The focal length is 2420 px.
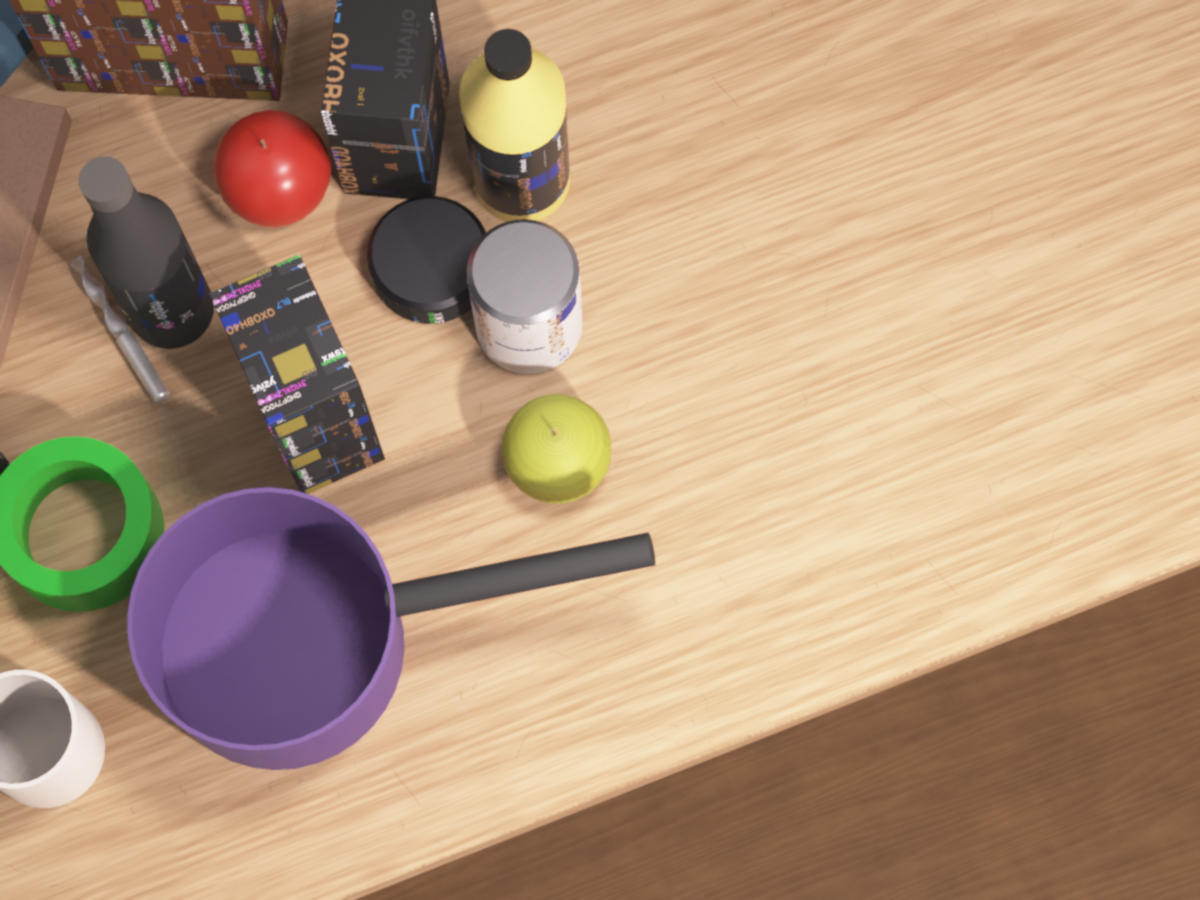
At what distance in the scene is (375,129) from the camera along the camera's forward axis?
63.08 inches

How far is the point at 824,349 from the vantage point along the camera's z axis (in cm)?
168.1

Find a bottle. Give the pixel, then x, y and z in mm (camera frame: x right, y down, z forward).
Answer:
(144, 258), at (-290, -122, 1541)

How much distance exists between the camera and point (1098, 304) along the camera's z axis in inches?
66.45

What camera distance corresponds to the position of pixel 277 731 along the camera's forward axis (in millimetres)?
1604

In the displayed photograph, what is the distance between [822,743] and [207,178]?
108.5cm

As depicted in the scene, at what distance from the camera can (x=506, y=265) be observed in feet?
5.195

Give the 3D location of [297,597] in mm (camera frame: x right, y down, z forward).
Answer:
(-204, 99, 1630)

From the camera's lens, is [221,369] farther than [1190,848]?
No

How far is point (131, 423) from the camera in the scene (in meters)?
1.671

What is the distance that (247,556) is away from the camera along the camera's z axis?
1639 millimetres

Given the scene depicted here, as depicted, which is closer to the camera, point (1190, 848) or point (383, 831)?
point (383, 831)

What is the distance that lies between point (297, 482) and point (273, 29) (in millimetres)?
326

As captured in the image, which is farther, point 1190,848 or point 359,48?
point 1190,848

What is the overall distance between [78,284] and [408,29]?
0.306 m

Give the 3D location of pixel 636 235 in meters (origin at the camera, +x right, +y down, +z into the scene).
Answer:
(0.026, -0.151, 1.706)

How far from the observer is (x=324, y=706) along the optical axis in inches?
63.34

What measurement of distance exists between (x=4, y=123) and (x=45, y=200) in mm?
62
